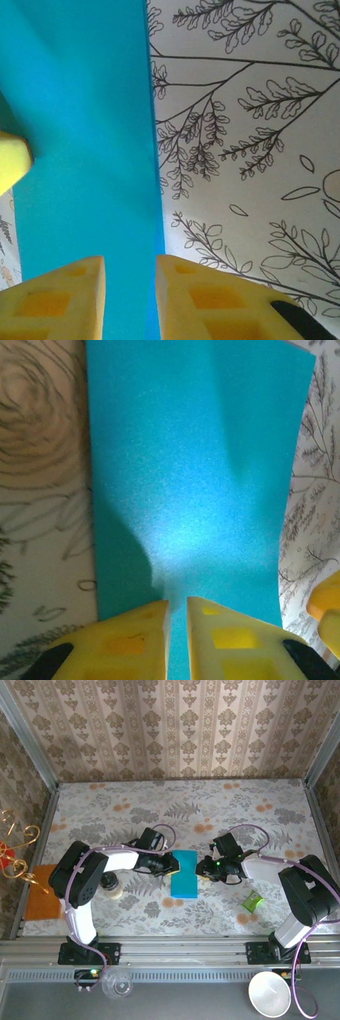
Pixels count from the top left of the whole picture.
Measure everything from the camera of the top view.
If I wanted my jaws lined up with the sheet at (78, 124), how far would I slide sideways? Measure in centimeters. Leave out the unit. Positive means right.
-2.0
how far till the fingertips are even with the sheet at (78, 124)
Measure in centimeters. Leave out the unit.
4.6
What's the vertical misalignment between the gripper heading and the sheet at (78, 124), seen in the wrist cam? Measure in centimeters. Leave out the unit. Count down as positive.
-3.1
